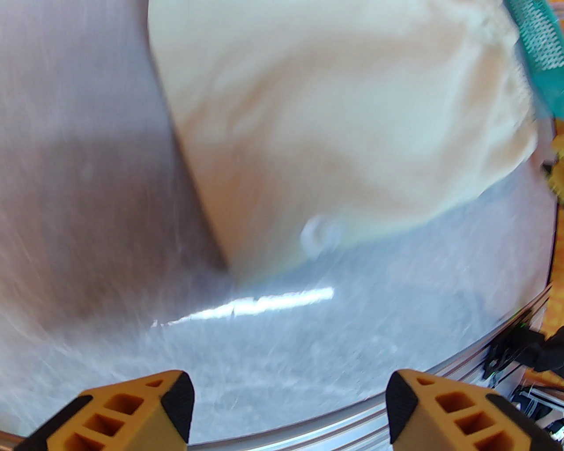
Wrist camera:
Q: Where in the image do you see a small logo, and how far from the camera (in cm)? (Use "can't see it" if it's out of view.)
A: (317, 231), 15.8 cm
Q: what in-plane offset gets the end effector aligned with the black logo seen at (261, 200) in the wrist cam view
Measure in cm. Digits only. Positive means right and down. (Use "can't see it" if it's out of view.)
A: can't see it
